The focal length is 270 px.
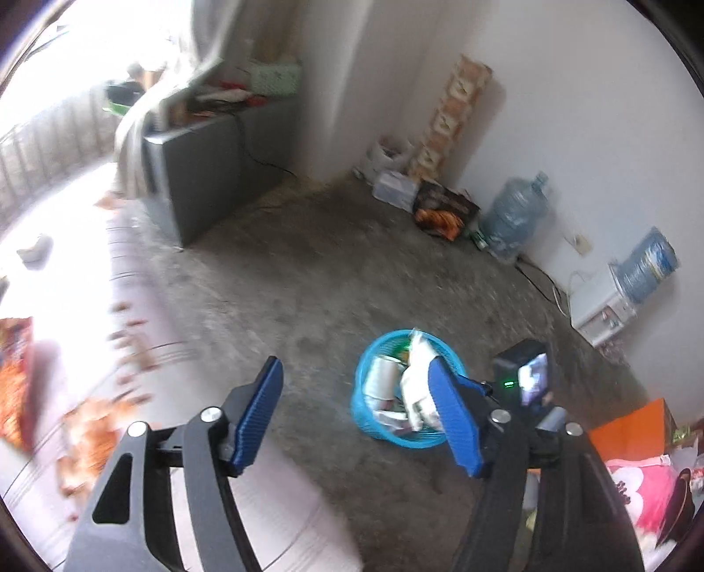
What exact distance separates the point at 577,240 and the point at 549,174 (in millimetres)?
396

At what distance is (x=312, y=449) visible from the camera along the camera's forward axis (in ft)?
1.889

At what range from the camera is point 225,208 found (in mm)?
879

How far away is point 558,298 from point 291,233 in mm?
1430

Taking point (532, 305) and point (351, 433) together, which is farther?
point (532, 305)

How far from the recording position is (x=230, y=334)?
0.675 m

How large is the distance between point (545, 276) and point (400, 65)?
1.378 m

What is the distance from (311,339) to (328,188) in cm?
74.5

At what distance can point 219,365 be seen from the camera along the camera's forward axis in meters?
0.616

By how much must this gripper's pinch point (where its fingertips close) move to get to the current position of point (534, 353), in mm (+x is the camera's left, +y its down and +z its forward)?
(-198, 29, 111)

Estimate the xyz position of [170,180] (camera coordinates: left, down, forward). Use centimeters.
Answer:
(52.4, -33.2, 60.9)

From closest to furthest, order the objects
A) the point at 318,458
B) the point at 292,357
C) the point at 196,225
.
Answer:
the point at 318,458 → the point at 292,357 → the point at 196,225

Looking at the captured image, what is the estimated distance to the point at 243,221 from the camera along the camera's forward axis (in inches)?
36.34

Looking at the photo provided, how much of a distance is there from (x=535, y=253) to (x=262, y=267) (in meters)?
1.425

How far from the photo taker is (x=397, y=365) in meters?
0.559

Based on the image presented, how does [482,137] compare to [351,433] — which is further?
[482,137]

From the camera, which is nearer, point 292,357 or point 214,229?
point 292,357

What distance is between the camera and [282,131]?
878 mm

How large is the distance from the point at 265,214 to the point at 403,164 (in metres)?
0.742

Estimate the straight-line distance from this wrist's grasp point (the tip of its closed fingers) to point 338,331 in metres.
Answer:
0.650

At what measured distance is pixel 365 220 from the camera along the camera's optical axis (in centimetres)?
109.5

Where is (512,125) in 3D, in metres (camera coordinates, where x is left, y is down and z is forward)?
(-0.792, -0.836, 0.968)

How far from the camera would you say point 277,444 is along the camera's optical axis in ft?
1.844

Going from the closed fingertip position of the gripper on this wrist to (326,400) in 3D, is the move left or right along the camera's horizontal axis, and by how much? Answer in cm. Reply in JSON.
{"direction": "left", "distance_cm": 6.3}

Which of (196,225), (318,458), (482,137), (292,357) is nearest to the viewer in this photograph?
(318,458)

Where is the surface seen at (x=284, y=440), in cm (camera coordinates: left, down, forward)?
(16.0, 35.0, 57.2)

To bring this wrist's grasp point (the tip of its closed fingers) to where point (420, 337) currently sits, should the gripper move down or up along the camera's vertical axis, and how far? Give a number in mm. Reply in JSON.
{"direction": "down", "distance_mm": 55}
